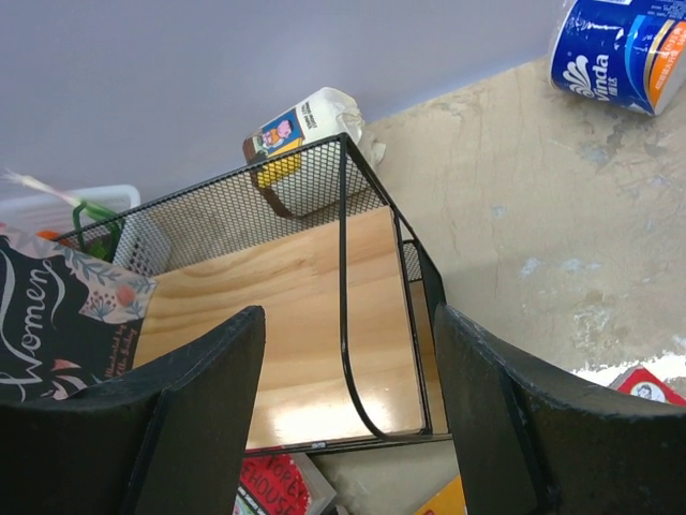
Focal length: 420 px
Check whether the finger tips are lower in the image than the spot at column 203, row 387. No.
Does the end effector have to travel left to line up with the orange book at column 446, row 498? No.
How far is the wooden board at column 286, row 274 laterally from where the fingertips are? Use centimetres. Best guess: 4.7 cm left.
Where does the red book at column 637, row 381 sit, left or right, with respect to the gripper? Looks like right.
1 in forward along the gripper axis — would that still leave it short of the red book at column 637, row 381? Yes.
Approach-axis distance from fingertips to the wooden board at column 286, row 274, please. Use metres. 0.114 m more.
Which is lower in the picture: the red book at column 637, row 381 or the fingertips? The red book at column 637, row 381 is lower in the picture.
